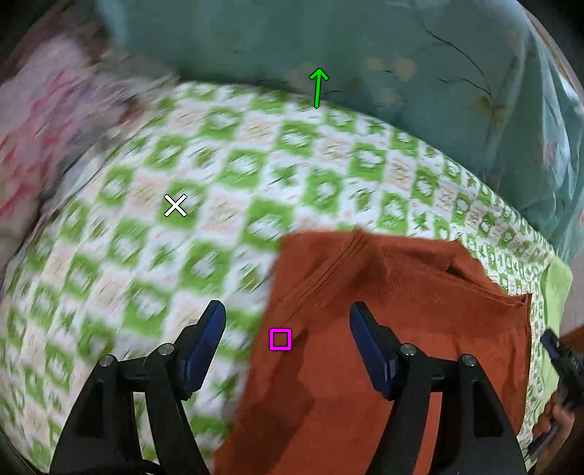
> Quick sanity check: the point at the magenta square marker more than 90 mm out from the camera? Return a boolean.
True
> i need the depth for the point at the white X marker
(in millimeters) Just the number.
173
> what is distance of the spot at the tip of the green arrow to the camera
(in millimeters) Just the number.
172
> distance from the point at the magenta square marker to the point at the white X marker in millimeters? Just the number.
136
